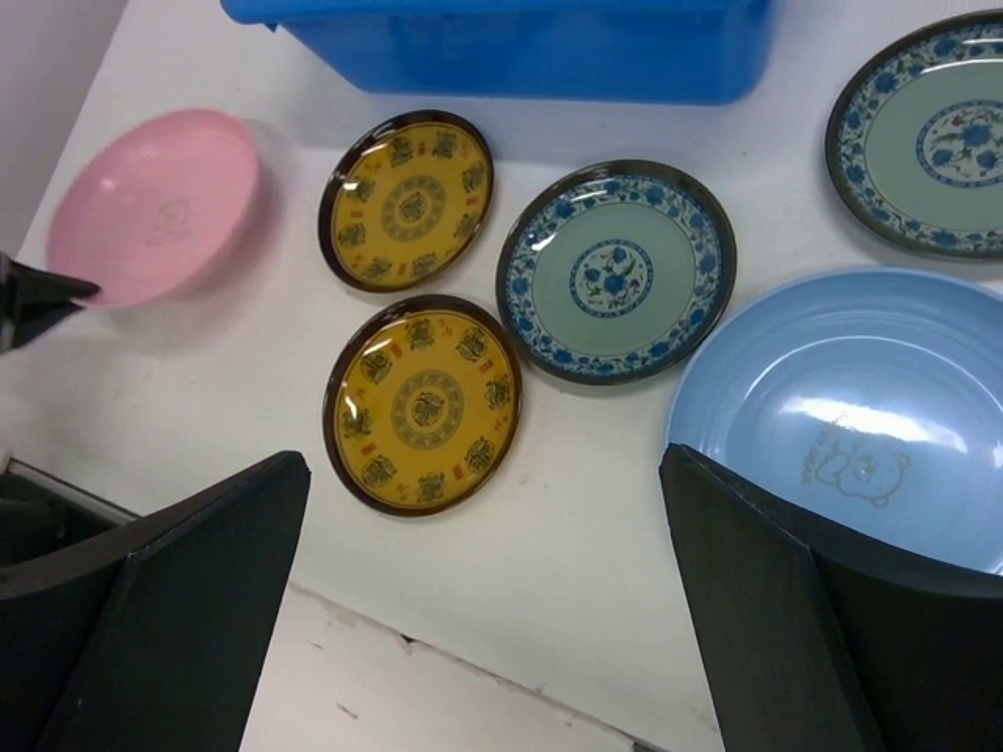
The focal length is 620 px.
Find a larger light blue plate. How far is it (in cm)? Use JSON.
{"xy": [848, 392], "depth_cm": 34.2}
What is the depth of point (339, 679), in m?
0.402
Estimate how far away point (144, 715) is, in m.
0.083
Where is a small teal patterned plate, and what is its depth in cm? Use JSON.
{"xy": [615, 281], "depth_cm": 40.7}
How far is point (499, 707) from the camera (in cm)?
36.2
